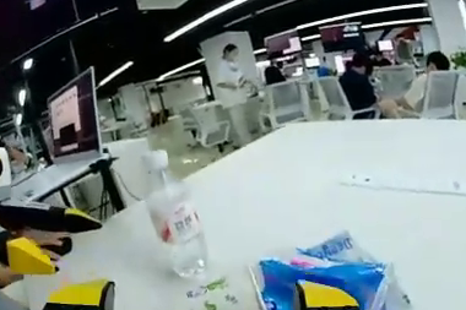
Prompt: Can the hand, opened 26 millimetres, get around the bottle? True or false?
Response: false

Prompt: What's the camera's distance to the bottle, in millimetres?
Response: about 309 millimetres

Prompt: How far is the cup from me, looking through this camera, in millimetres?
Response: about 209 millimetres

